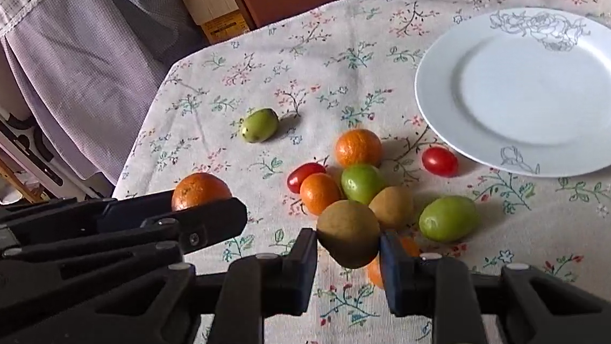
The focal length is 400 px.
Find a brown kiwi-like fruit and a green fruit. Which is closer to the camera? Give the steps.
Brown kiwi-like fruit: pixel (348, 232), depth ≈ 13.8 cm
Green fruit: pixel (259, 125), depth ≈ 34.3 cm
Comparison: 13.8 < 34.3
Closer: brown kiwi-like fruit
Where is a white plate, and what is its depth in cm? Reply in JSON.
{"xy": [536, 91], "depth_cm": 29.4}
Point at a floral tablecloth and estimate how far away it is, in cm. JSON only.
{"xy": [594, 213], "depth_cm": 21.5}
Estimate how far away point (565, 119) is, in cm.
26.7
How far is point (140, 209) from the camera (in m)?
0.171
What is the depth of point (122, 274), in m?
0.093
